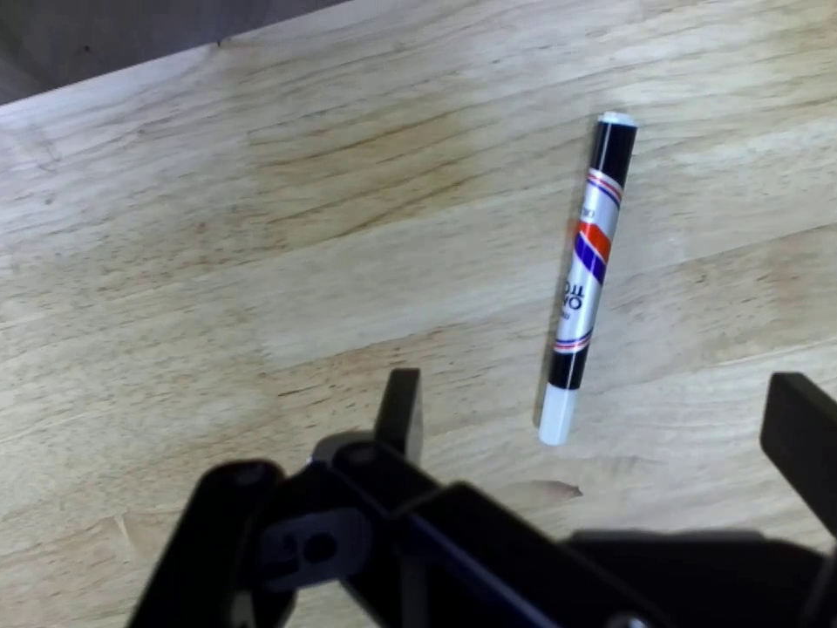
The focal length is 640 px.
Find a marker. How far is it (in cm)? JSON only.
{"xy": [615, 140], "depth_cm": 25.4}
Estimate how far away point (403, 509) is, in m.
0.095
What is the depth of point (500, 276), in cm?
28.5
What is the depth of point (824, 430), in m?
0.133
